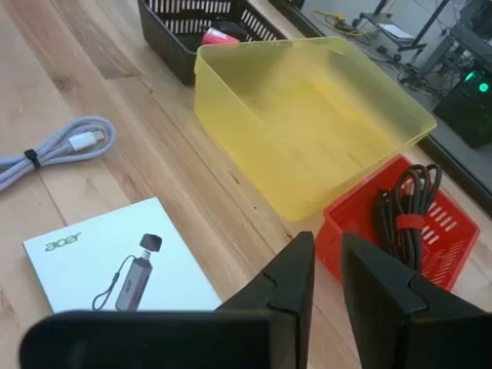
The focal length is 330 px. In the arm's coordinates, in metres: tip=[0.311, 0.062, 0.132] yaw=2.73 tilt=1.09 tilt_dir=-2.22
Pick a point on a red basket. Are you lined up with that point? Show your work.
Red basket: at (451, 231)
Where the gripper would land if lowered vertically: (212, 348)
Error right in the picture ≈ 0.223 m
Error up in the picture ≈ 0.128 m
Picture right, in the arm's axes = (cos(yaw), sin(yaw)) = (cos(2.73), sin(2.73)) = (-0.916, 0.400)
Picture up, in the arm's axes = (-sin(yaw), cos(yaw)) = (-0.400, -0.916)
Move = error right × picture right + error up × picture up = 0.223 × (-0.916, 0.400) + 0.128 × (-0.400, -0.916) = (-0.255, -0.028) m
Goal = tip + move = (0.311, 0.062) + (-0.255, -0.028) = (0.056, 0.034) m
Distance to move = √((-0.255)² + (-0.028)²) = 0.257 m
Lined up (within 0.02 m)? 0.257 ≥ 0.02, so no
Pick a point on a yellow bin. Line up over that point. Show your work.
Yellow bin: at (310, 117)
Where the gripper would land if lowered vertically: (212, 348)
Error right in the picture ≈ 0.083 m
Error up in the picture ≈ 0.289 m
Picture right, in the arm's axes = (cos(yaw), sin(yaw)) = (cos(2.73), sin(2.73)) = (-0.916, 0.400)
Picture up, in the arm's axes = (-sin(yaw), cos(yaw)) = (-0.400, -0.916)
Move = error right × picture right + error up × picture up = 0.083 × (-0.916, 0.400) + 0.289 × (-0.400, -0.916) = (-0.192, -0.232) m
Goal = tip + move = (0.311, 0.062) + (-0.192, -0.232) = (0.119, -0.170) m
Distance to move = √((-0.192)² + (-0.232)²) = 0.301 m
Lined up to begin with (within 0.02 m)? 0.301 ≥ 0.02, so no
